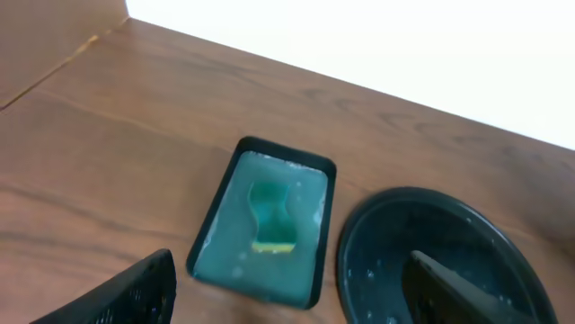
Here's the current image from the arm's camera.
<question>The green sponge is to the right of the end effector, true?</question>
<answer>nope</answer>
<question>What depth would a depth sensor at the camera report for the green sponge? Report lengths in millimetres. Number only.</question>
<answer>445</answer>
